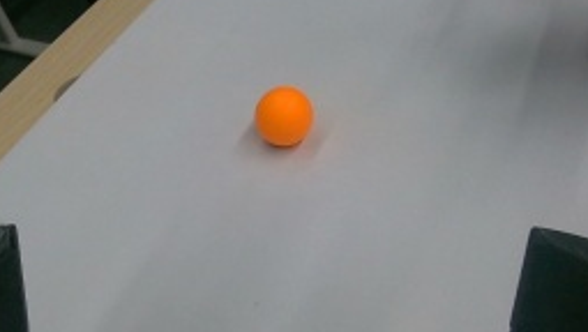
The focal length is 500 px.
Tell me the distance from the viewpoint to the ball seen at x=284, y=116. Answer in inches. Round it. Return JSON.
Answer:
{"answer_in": 13}
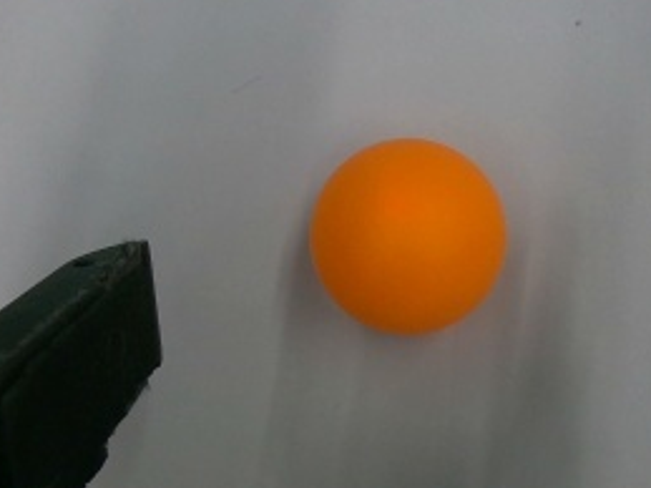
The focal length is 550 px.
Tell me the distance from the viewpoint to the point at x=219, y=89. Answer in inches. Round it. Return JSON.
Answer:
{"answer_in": 6}
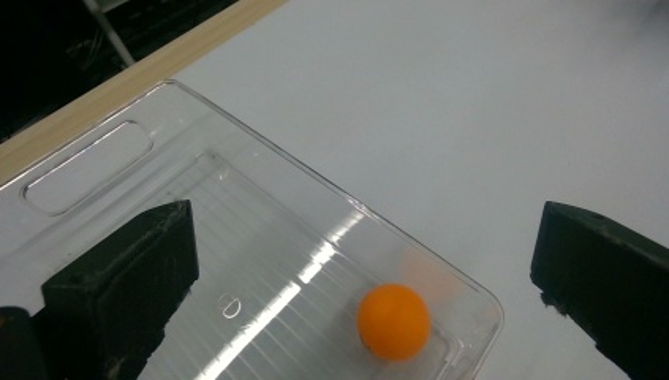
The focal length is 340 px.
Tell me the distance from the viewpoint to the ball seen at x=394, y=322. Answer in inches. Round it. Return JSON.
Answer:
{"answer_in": 7}
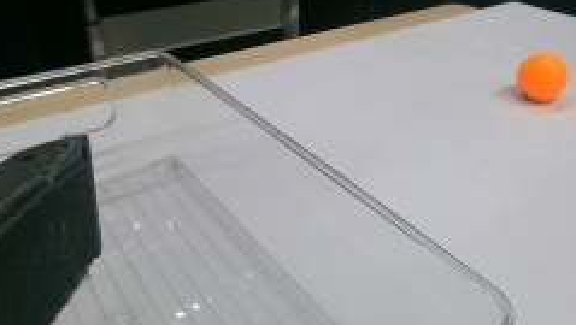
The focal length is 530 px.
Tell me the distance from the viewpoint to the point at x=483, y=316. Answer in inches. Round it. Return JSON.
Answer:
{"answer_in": 6}
